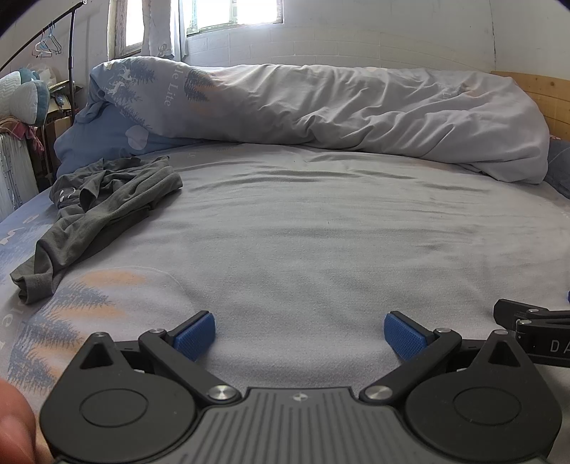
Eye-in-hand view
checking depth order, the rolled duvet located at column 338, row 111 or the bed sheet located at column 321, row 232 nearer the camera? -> bed sheet
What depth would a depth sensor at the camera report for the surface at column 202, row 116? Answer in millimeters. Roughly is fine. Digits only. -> 555
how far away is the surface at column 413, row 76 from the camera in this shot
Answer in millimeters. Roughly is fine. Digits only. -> 668
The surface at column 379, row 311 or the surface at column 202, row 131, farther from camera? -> surface at column 202, row 131
